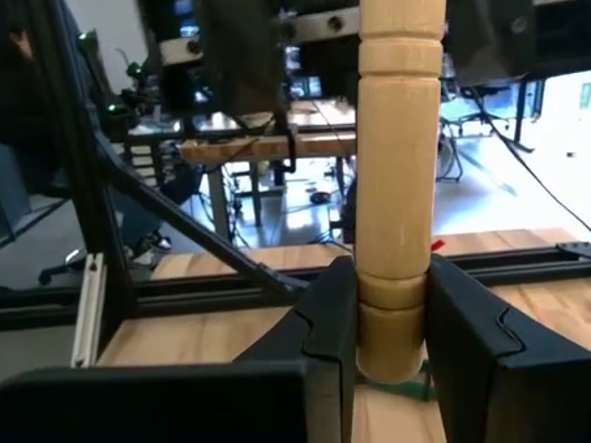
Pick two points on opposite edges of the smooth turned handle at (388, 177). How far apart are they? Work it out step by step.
Actual size ≈ 1.6 cm
Opposite edges: (356, 176), (433, 179)
Size in the image = √((433 - 356)² + (179 - 176)²) = 77 px
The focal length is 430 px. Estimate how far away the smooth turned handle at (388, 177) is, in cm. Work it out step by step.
Depth = focal length · actual size / size in the image = 430 · 1.6 / 77 = 8.9 cm
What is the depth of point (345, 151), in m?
1.58
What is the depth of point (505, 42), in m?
0.15
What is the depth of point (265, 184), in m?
3.04
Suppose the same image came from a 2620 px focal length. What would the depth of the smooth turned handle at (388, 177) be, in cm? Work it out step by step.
Depth = focal length · actual size / size in the image = 2620 · 1.6 / 77 = 54.4 cm
